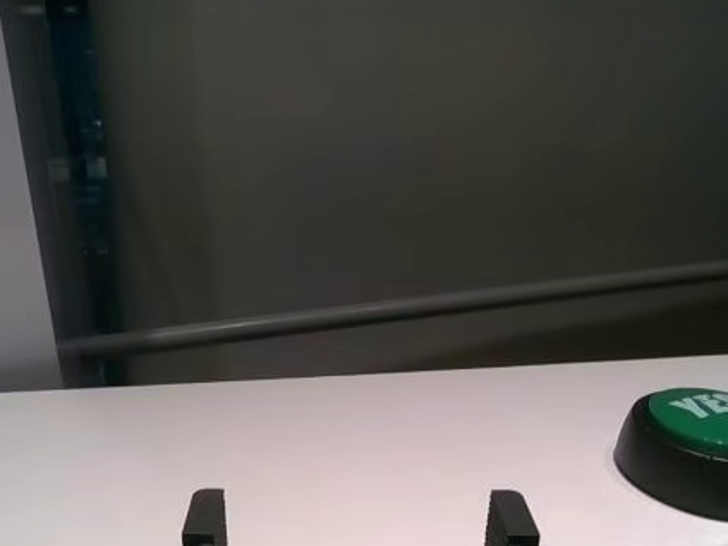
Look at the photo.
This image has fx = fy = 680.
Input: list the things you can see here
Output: a round push button, a table, two gripper tips, a long bar and a dark panel behind.
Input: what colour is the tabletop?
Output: the tabletop is white.
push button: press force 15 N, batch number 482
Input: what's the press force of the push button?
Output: the press force is 15 N.
Input: Would you say the button at (706,430) sits under 200 mm away from the camera? Answer in JSON.
Output: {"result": false}
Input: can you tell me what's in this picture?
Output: a white tabletop with a green and black push button at the right edge, two dark gripper tips at the bottom, and a dark panel with a bar across it behind.
Input: What distance is the spot at (469,333) from the camera at? (Unit: millimetres) Answer in JSON.
Output: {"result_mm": 980}
